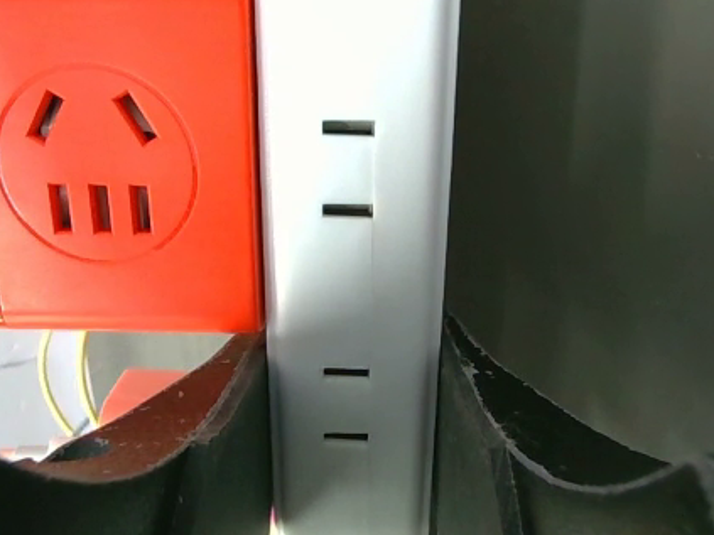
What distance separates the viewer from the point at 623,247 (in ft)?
0.420

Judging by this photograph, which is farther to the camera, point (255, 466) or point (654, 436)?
point (654, 436)

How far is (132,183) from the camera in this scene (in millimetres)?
104

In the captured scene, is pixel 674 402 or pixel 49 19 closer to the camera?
pixel 49 19

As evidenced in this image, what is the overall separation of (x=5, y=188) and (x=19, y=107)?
13mm

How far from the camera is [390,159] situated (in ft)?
0.329

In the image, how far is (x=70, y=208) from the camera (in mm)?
106

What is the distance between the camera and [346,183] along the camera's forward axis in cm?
10.2

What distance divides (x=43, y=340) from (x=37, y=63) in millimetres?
796

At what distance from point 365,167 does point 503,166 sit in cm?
6.1

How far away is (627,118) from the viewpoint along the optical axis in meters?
0.122

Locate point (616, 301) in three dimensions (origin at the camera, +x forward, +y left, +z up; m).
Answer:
(0.132, -0.052, -0.007)

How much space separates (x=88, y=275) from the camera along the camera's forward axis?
109mm

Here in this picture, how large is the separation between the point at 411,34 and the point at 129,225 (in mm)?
53

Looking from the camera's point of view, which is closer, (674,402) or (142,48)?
(142,48)

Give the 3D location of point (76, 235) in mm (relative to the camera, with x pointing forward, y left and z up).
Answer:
(107, 45, 5)

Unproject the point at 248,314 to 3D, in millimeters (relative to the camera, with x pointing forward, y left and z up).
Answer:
(112, 18, -8)

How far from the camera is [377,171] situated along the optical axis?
0.101 m

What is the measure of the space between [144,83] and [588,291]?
95 millimetres

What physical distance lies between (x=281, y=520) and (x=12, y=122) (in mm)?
83

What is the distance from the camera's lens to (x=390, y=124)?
0.098 meters
